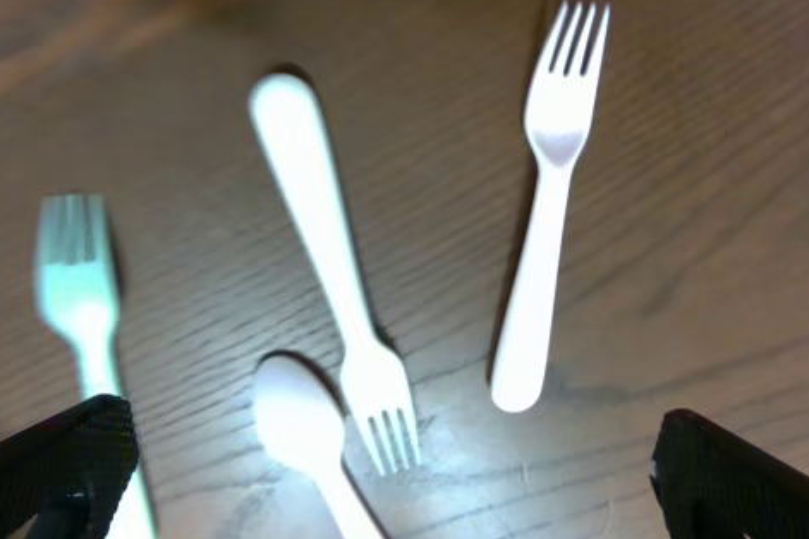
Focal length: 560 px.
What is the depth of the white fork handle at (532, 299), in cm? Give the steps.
Real size ≈ 10.3 cm
Edges: (511, 410), (559, 169)
Size in the image = √((559 − 511)² + (410 − 169)²) = 246 px
Depth = focal length × real size ÷ size in the image = 560 × 10.3 ÷ 246 = 23.4 cm
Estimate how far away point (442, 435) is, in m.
0.242
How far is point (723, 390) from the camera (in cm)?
24.9
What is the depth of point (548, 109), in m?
0.207
